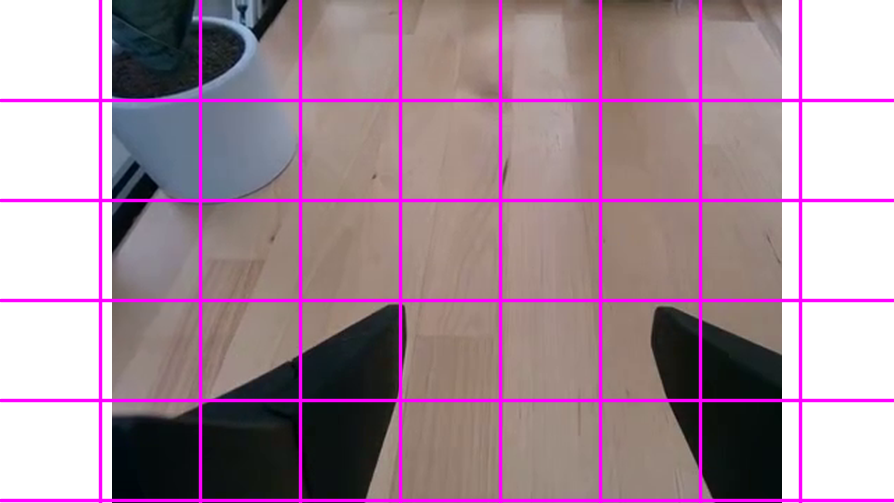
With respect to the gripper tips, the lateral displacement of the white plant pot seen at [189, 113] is 174 mm to the left.
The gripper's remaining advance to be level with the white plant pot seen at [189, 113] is 157 mm.
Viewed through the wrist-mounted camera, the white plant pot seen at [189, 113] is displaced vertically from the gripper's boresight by 39 mm up.
